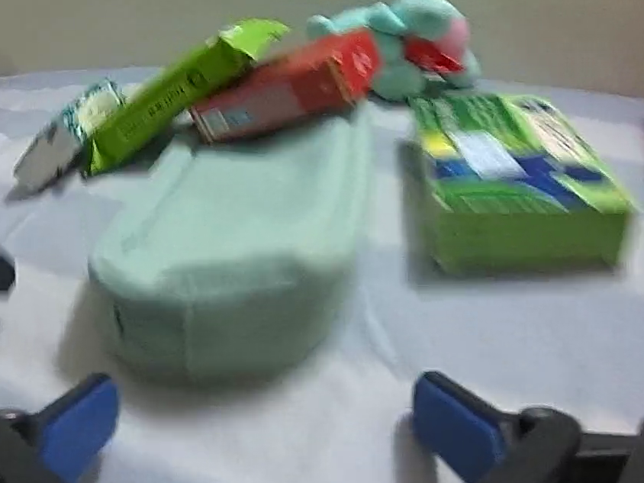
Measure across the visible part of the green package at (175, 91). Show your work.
True span ~ 13.3 cm
Opposite edges: (88, 158), (270, 20)
Apparent span = sqrt((270 - 88)**2 + (158 - 20)**2) = 228 px
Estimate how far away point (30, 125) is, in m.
0.427
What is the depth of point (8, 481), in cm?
6.8
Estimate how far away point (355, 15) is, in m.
0.357
